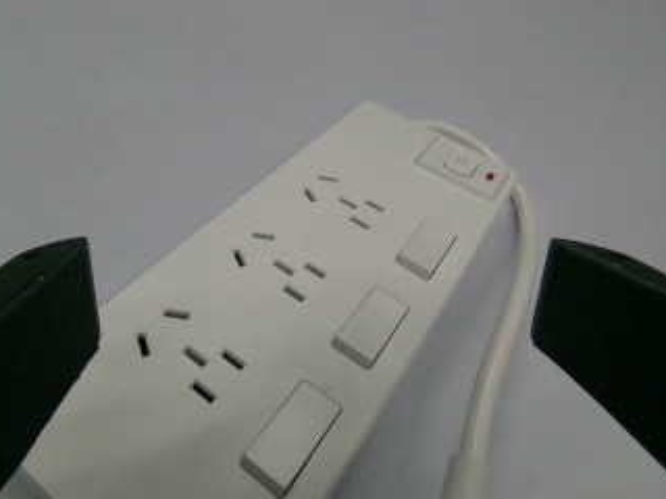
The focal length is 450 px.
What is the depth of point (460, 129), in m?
0.270
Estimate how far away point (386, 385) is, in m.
0.134
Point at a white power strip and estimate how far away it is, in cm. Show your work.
Location: (265, 333)
Edges: (161, 259), (387, 397)
Apparent size = sqrt((387 - 161)^2 + (397 - 259)^2) = 265 px
Physical size: about 8.6 cm
Distance = focal length * physical size / apparent size = 450 * 8.6 / 265 = 14.6 cm
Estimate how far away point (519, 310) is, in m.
0.168
